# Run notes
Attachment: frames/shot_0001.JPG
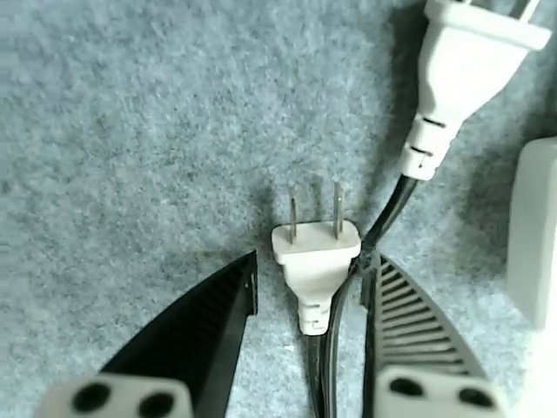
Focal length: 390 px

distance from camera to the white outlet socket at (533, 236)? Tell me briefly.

Estimated at 10.1 centimetres.

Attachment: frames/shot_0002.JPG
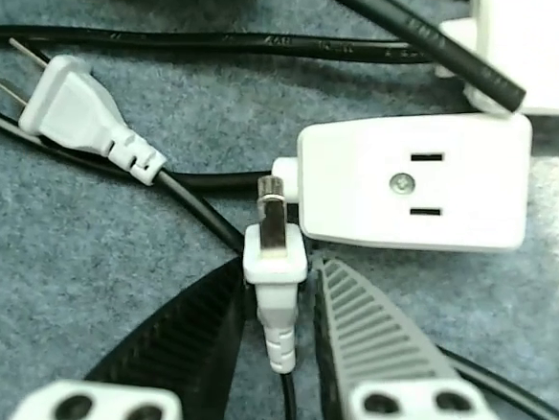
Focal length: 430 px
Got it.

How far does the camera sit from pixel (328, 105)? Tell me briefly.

I'd estimate 11.8 centimetres.

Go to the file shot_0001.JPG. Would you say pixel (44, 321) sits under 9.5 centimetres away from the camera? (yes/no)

No.

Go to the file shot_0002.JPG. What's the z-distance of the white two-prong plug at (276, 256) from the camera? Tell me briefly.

About 10.9 centimetres from the camera.

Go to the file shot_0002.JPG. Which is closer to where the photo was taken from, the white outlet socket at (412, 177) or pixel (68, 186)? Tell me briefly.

That would be the white outlet socket at (412, 177).

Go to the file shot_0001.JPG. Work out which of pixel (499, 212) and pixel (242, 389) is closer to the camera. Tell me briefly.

Pixel (499, 212), I think.

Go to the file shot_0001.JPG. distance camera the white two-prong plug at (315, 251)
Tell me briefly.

About 10.9 centimetres from the camera.

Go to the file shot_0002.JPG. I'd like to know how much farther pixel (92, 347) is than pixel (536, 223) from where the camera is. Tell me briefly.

3.0 centimetres.

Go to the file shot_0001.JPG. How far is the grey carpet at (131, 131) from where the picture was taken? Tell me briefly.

It's roughly 10.7 centimetres from the lens.

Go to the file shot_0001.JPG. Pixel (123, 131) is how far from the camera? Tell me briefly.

The depth is 10.7 centimetres.

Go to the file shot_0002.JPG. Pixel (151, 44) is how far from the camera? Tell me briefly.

Depth: 12.0 centimetres.

